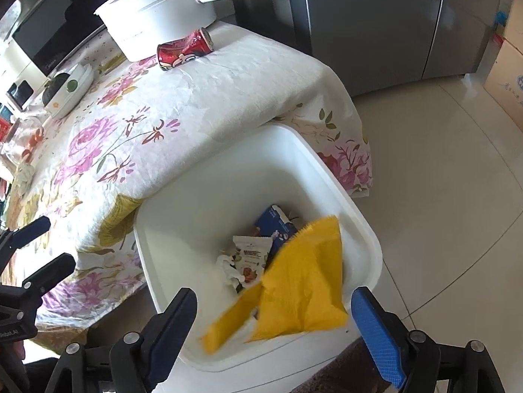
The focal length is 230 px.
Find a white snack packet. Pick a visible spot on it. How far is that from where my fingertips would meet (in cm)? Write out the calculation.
Where the fingertips would meet: at (276, 292), depth ≈ 12.9 cm
White snack packet: at (252, 256), depth ≈ 41.1 cm
Ahead = object depth - fingertip depth = 41.1 - 12.9 = 28.2 cm
Right of the fingertips ≈ -4.1 cm
Down from the fingertips ≈ 1.2 cm
Straight-line distance = √(ahead² + right² + down²) = √(28.2² + (-4.1)² + 1.2²) = 28.5 cm
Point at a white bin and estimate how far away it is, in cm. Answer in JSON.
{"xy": [363, 235], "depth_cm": 19.9}
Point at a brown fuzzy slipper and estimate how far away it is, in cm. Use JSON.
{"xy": [334, 388], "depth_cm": 31.1}
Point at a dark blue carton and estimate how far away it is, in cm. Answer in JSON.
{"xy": [277, 223], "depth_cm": 41.4}
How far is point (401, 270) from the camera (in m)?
0.421
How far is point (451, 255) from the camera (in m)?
0.407
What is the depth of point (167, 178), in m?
0.202
